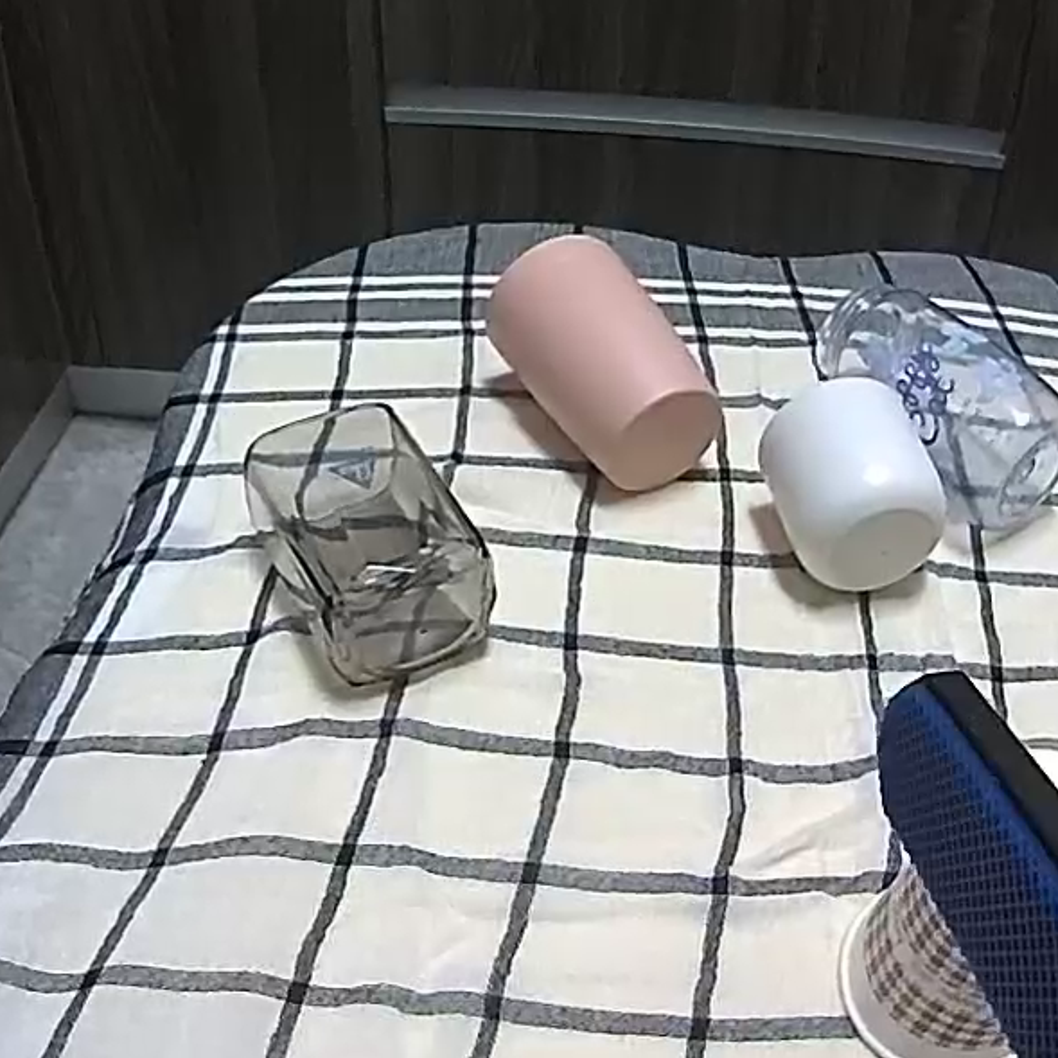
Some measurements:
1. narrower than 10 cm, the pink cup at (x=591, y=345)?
yep
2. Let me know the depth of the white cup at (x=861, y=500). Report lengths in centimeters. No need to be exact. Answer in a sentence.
In this image, the depth of the white cup at (x=861, y=500) is roughly 39 cm.
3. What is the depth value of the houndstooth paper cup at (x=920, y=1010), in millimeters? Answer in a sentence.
The houndstooth paper cup at (x=920, y=1010) lies at roughly 246 mm from the camera.
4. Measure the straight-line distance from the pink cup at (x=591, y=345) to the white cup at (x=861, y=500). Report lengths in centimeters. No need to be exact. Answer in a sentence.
The pink cup at (x=591, y=345) and the white cup at (x=861, y=500) are 14 cm apart.
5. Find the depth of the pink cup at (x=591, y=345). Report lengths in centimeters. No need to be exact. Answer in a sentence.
The distance between the lens and the pink cup at (x=591, y=345) is 47 cm.
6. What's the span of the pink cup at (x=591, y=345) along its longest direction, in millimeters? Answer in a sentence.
In real life, the pink cup at (x=591, y=345) is about 123 mm long.
